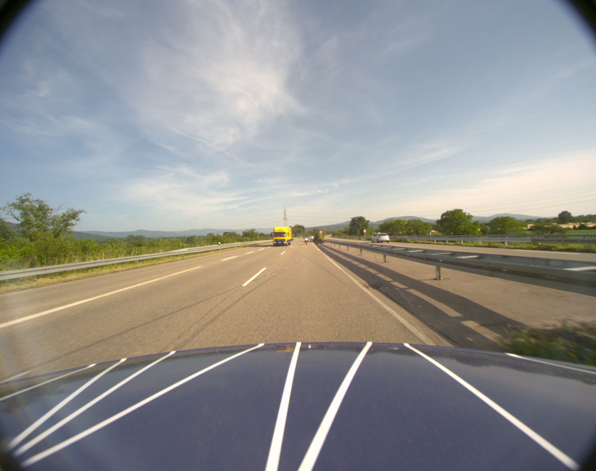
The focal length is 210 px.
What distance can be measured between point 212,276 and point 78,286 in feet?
16.9

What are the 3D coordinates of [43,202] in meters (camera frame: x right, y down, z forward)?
(-42.84, -5.85, 35.02)

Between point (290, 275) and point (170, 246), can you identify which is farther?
point (170, 246)

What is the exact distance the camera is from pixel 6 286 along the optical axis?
7.96m

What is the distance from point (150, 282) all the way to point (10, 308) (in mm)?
3254

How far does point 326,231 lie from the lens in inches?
2248

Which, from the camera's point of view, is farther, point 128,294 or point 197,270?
point 197,270

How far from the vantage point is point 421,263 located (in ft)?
20.0

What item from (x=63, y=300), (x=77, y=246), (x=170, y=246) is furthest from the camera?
(x=170, y=246)

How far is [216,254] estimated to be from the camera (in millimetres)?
23096

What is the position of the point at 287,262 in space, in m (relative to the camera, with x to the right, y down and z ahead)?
(-0.77, 1.58, 13.73)

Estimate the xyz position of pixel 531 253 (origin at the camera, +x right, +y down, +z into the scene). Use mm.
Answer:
(13973, 922, 12615)

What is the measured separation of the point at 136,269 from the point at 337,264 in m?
12.2

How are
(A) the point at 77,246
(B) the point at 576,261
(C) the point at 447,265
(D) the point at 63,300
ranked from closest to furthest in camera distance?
(C) the point at 447,265 → (D) the point at 63,300 → (B) the point at 576,261 → (A) the point at 77,246

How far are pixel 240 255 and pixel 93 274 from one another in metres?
9.80

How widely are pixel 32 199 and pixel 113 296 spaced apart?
4446 centimetres

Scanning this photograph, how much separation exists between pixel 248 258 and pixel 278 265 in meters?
4.83

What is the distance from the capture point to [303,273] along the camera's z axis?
9532 millimetres

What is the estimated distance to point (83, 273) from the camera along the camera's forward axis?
35.4 feet

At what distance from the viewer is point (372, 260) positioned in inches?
469

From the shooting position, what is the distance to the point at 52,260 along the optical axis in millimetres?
12585

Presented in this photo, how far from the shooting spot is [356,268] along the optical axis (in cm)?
1028

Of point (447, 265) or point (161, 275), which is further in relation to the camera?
point (161, 275)
